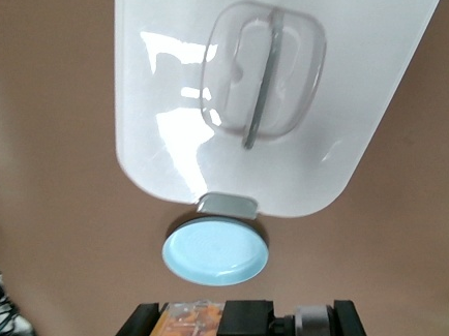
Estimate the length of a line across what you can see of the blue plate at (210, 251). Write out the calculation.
Physical size ≈ 18.9 cm
Edge pixels: (162, 251), (267, 251)
Apparent size = 267 - 162 = 105 px
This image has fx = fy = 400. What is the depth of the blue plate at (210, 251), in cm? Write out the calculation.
Depth = focal length × physical size / apparent size = 400 × 18.9 / 105 = 72.0 cm
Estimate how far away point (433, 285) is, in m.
0.858
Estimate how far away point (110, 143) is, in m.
0.573
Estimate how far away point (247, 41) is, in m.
0.319
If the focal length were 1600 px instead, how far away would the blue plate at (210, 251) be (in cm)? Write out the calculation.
Depth = focal length × physical size / apparent size = 1600 × 18.9 / 105 = 288.0 cm
